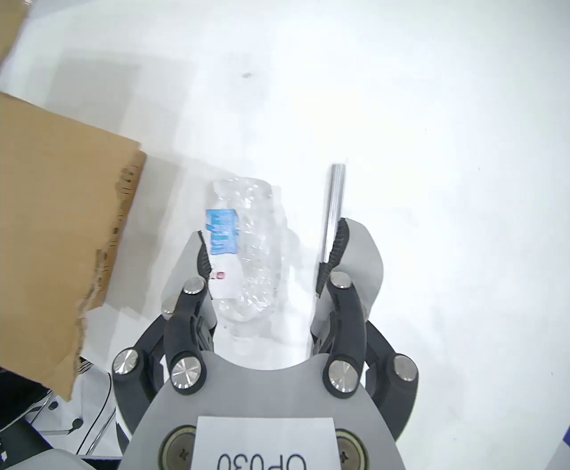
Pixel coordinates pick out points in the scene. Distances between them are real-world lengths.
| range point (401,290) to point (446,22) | 11.3 in. |
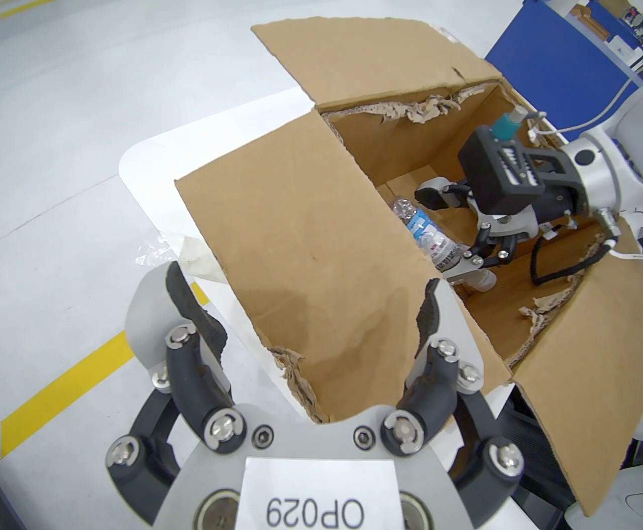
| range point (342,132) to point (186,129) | 10.4 in. |
